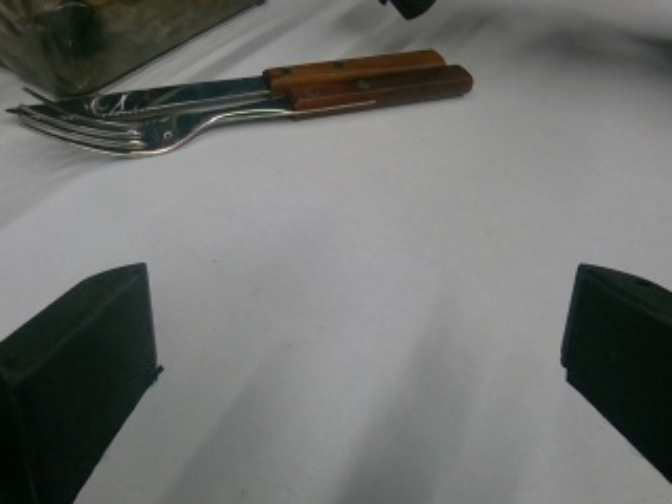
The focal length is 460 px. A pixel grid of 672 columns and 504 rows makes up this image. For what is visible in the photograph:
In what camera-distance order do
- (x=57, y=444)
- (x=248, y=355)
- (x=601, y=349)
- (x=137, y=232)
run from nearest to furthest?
(x=57, y=444) < (x=601, y=349) < (x=248, y=355) < (x=137, y=232)

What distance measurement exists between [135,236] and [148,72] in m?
0.101

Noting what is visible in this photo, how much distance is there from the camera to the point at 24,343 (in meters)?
0.059

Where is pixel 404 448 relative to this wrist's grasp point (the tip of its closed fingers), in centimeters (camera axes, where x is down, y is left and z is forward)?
(4.6, -1.3, 0.9)

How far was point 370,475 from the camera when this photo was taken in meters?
0.116

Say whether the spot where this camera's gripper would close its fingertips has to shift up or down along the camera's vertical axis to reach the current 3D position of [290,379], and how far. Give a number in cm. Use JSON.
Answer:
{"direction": "down", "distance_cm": 3.0}

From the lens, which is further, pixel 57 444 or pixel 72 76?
pixel 72 76

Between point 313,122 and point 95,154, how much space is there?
0.092 meters

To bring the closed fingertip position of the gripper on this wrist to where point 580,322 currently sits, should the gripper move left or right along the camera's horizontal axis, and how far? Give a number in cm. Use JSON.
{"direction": "right", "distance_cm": 3.9}

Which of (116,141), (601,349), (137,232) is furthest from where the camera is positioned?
(116,141)

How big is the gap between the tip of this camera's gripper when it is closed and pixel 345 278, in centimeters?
4.1

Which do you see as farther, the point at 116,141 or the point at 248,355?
the point at 116,141

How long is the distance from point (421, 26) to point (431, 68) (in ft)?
0.224

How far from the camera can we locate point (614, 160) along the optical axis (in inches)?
8.76

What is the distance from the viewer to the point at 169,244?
0.151 metres

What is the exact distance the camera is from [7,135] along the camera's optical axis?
0.171m

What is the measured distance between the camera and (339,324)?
5.60 inches

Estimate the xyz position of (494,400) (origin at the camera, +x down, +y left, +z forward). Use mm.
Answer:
(43, -46, 135)

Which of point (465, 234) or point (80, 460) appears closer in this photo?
point (80, 460)

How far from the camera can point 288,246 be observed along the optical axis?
158mm

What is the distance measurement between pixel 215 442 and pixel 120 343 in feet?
0.178

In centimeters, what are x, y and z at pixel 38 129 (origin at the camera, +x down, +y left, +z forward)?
(-4.9, 11.9, 17.5)

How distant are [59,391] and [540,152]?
0.711 feet

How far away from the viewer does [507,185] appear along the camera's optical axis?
19.8 centimetres

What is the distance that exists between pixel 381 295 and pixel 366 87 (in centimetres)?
11.1

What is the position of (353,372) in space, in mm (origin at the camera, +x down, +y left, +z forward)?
(35, -5, 133)

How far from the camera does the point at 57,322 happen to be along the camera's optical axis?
0.064 metres
